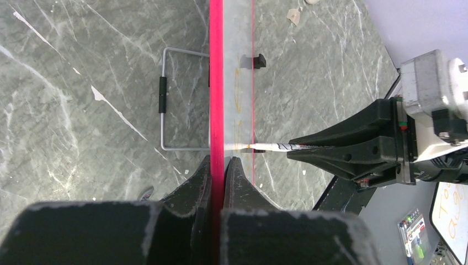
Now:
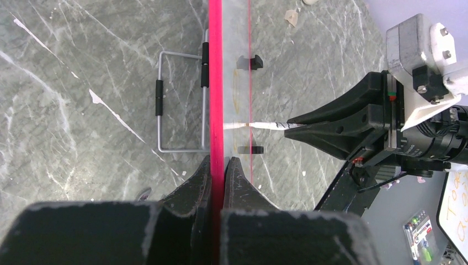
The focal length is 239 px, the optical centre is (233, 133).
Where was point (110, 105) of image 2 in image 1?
[113, 102]
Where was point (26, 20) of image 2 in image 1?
[26, 13]
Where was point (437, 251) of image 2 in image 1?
[430, 248]
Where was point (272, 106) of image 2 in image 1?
[274, 105]
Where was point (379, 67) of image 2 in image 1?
[377, 68]
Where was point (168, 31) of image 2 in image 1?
[171, 28]
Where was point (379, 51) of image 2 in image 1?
[378, 52]
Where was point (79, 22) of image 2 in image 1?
[81, 16]
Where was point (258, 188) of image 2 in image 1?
[259, 187]
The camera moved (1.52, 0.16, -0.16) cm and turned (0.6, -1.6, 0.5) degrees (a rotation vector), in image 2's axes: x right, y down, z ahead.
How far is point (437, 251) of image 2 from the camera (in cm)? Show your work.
Match in image 1: (430, 248)
Lens distortion: small
Without the rotation = (430, 248) rotated by (-0.6, 1.6, -0.5) degrees = (444, 252)
Disparity in x = 444 − 437 = 7 px, too small to triangulate
Estimated depth ≈ 68.4 cm
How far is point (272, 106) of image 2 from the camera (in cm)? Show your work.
Match in image 1: (274, 105)
Lens distortion: small
Without the rotation = (274, 105) rotated by (-0.6, 1.6, -0.5) degrees = (281, 107)
Disparity in x = 281 − 272 = 9 px, too small to triangulate
Estimated depth ≈ 44.9 cm
